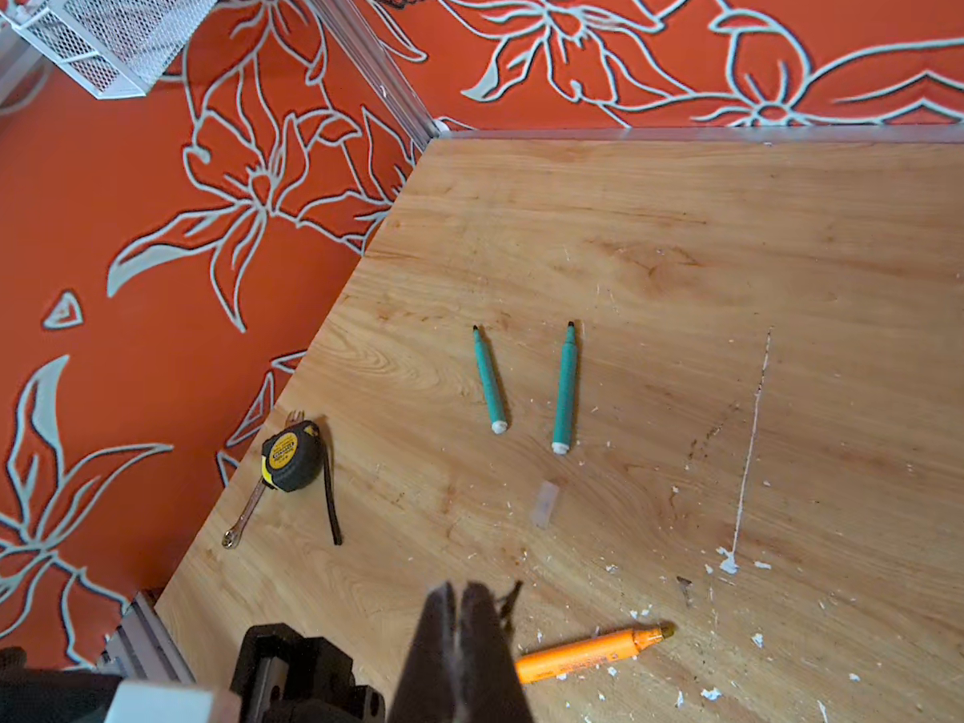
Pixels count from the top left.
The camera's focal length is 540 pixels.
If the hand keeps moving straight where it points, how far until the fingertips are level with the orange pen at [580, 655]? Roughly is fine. ~7 inches
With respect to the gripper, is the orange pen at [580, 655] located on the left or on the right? right
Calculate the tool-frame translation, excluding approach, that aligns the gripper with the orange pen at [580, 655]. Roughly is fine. right 4 inches and down 12 inches
